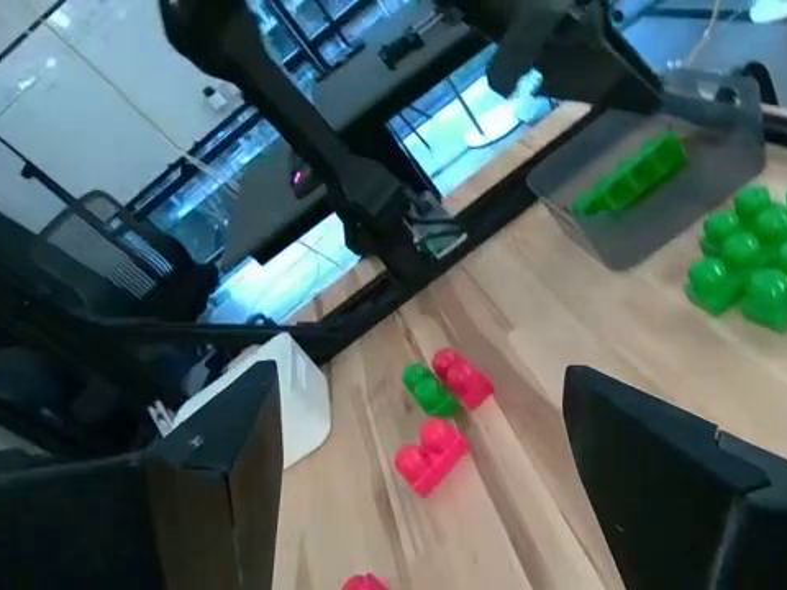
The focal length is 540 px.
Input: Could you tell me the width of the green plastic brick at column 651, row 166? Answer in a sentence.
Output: Edge to edge, the green plastic brick at column 651, row 166 spans 3.8 cm.
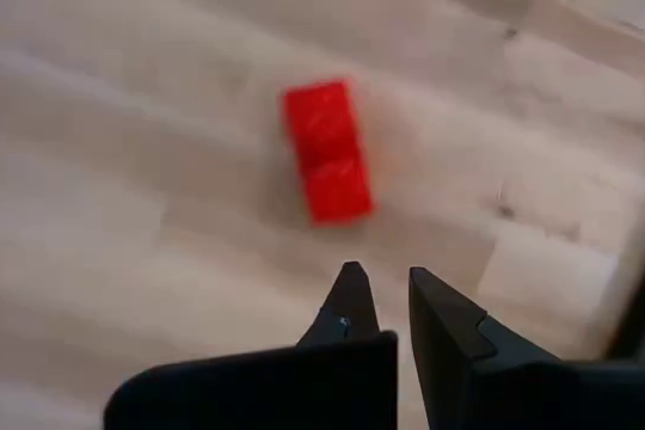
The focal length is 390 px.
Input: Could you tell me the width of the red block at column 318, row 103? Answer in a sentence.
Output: Edge to edge, the red block at column 318, row 103 spans 2.7 cm.
